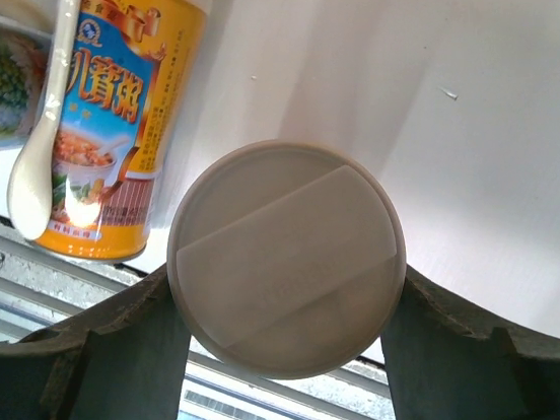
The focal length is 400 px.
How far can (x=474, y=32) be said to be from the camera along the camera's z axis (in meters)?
0.219

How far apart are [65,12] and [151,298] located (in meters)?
0.135

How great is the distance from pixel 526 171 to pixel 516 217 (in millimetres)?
29

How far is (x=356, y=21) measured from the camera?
8.75 inches

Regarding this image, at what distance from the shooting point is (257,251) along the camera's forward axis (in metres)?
0.108

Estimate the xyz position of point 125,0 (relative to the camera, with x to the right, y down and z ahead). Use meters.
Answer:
(-0.064, -0.087, 0.165)

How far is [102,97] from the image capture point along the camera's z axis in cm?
17.6

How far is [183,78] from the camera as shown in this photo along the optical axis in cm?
19.7

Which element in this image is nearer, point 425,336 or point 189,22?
point 425,336

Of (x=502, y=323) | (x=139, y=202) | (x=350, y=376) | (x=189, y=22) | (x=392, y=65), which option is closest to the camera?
(x=502, y=323)

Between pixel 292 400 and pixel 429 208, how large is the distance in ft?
0.546

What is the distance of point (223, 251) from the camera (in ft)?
0.354

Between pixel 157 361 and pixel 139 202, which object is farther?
pixel 139 202

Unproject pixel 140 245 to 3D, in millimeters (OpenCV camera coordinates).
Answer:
(-74, 19, 213)

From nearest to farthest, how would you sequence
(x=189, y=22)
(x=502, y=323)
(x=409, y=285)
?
1. (x=502, y=323)
2. (x=409, y=285)
3. (x=189, y=22)

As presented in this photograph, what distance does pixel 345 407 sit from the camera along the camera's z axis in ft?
0.924

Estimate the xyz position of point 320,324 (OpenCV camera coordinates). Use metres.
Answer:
(0.011, 0.031, 0.107)

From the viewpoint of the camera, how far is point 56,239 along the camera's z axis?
19.2 centimetres

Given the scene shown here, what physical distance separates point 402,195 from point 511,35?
108mm

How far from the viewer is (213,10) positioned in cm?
22.6

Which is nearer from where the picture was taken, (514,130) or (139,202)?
(139,202)

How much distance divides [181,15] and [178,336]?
0.138 m

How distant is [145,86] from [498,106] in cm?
19.5
